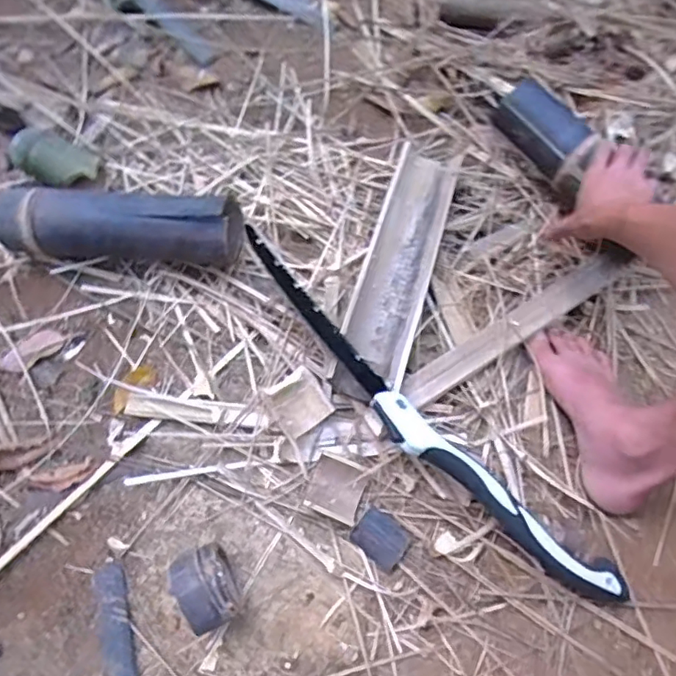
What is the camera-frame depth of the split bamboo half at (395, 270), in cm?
75.8
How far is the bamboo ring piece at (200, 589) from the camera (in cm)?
58.6
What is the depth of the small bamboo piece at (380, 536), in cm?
64.6
